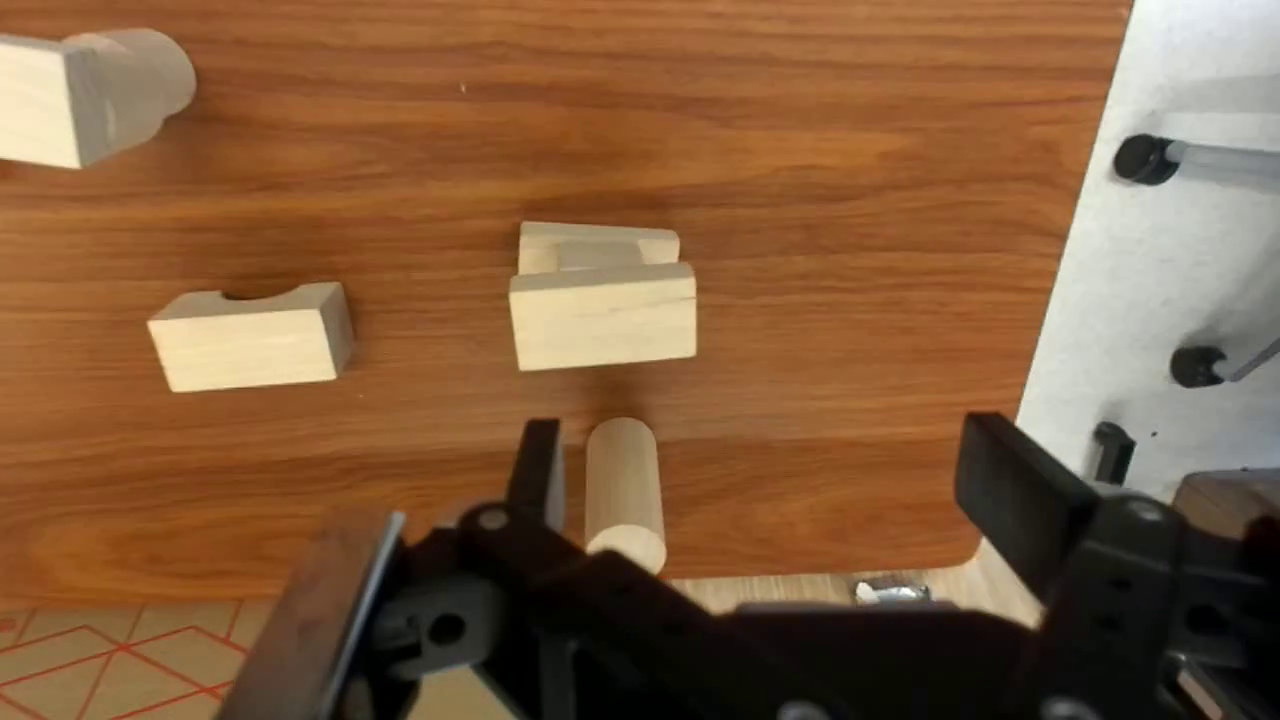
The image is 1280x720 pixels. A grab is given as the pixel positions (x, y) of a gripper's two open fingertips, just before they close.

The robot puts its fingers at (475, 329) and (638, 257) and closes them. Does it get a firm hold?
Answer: No

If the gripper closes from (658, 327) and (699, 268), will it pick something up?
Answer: No

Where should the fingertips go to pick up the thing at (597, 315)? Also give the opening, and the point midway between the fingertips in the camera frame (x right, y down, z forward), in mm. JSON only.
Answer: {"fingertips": [[502, 302], [701, 280]], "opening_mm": 71, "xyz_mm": [-14, -26, 263]}

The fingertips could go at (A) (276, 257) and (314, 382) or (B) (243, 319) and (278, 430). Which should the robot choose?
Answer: A

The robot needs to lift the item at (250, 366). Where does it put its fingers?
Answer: [[255, 250], [295, 389]]

